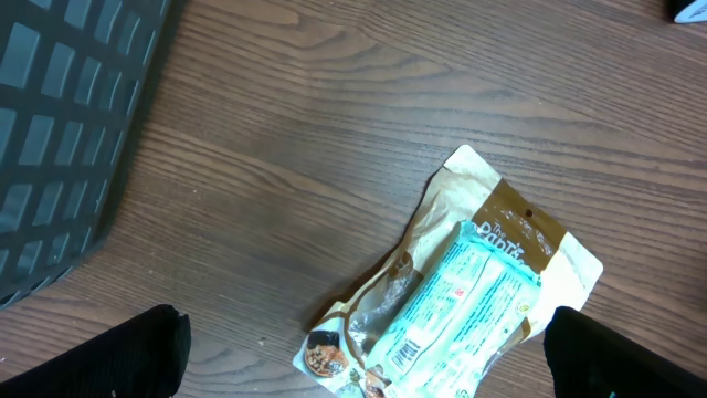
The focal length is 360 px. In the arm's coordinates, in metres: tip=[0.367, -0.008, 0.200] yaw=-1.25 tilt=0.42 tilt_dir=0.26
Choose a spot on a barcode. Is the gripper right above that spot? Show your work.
Barcode: pixel (408, 353)
Where the gripper would land: (346, 231)
Error right in the image ≈ 0.044 m
Error up in the image ≈ -0.081 m
Image right, in the arm's axes = (cos(yaw), sin(yaw)) = (cos(-1.25), sin(-1.25)) = (0.315, -0.949)
Image up, in the arm's axes = (-sin(yaw), cos(yaw)) = (0.949, 0.315)
Move = error right × image right + error up × image up = 0.044 × (0.315, -0.949) + (-0.081) × (0.949, 0.315) = (-0.063, -0.067) m
Target = tip + move = (0.367, -0.008) + (-0.063, -0.067) = (0.304, -0.075) m
Length of the move = √((-0.063)² + (-0.067)²) = 0.092 m
Lined up (within 0.02 m)? 0.092 ≥ 0.02, so no
